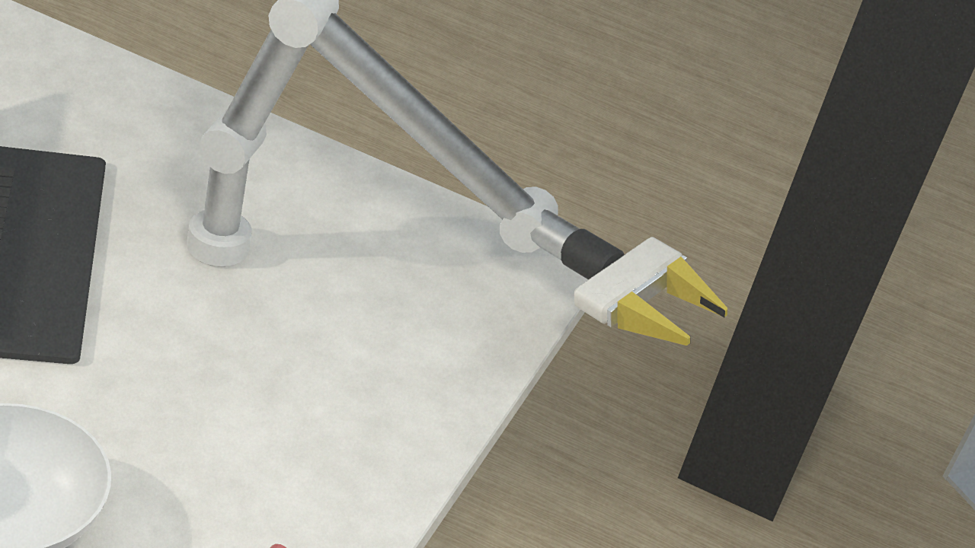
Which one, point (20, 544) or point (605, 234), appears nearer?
point (20, 544)

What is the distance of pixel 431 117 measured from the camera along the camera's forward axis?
5.948 feet

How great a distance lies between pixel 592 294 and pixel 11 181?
0.665 meters

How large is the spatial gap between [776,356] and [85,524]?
4.376ft

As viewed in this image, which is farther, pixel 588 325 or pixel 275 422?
pixel 588 325

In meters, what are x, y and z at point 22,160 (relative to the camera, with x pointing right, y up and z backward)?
(-0.530, 0.129, -1.962)

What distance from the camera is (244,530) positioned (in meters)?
1.611

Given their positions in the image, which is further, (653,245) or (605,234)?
(605,234)

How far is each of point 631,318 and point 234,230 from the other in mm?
451

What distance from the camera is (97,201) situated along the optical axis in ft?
6.340

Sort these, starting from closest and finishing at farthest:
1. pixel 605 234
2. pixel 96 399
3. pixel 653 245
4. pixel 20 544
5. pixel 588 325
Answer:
pixel 20 544 < pixel 96 399 < pixel 653 245 < pixel 588 325 < pixel 605 234

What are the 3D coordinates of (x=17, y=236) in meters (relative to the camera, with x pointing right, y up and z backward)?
(-0.506, 0.041, -1.857)

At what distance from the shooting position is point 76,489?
1585 mm

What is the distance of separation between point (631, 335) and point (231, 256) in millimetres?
1278

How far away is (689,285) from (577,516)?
0.925 metres

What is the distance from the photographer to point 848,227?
7.937ft

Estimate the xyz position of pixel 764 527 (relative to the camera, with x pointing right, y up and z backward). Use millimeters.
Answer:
(440, -402, -2735)

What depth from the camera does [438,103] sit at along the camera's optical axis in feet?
11.522

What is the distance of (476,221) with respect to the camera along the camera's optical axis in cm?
207.2

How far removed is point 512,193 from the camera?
189.4 centimetres

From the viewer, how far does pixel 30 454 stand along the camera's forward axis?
63.26 inches

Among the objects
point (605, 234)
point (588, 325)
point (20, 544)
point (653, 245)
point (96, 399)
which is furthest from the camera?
point (605, 234)

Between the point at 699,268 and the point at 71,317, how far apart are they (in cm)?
169.4
